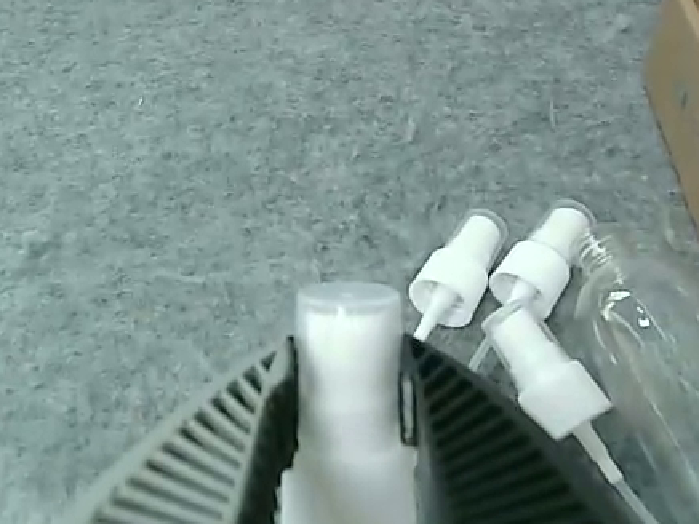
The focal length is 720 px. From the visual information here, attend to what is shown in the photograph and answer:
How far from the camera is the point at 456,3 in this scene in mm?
375

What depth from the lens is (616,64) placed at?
0.336 metres

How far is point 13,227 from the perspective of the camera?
11.66 inches

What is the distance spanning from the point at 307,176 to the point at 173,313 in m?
0.080

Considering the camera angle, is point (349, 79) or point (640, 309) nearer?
point (640, 309)

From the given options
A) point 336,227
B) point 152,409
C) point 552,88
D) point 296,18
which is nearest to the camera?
point 152,409

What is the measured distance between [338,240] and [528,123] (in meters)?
0.104

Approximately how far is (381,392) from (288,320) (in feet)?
0.443

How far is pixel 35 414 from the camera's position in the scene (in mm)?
242

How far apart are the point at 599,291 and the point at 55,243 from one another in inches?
8.15

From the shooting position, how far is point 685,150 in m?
0.277

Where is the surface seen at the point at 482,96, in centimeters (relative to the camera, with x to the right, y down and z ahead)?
(6.1, -7.6, 32.6)

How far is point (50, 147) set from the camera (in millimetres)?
325

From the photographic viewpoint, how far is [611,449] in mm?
219

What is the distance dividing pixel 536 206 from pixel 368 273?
0.243 feet

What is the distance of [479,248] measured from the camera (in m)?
0.252

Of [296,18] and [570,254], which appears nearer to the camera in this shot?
[570,254]

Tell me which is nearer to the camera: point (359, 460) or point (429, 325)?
point (359, 460)

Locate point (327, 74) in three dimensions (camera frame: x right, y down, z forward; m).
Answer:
(-0.011, -0.090, 0.344)

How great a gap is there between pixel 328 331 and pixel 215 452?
0.031m

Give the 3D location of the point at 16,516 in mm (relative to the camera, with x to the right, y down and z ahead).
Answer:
(-98, 75, 222)

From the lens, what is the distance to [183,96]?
340 millimetres

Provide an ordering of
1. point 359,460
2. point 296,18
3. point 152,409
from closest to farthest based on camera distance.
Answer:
point 359,460 < point 152,409 < point 296,18
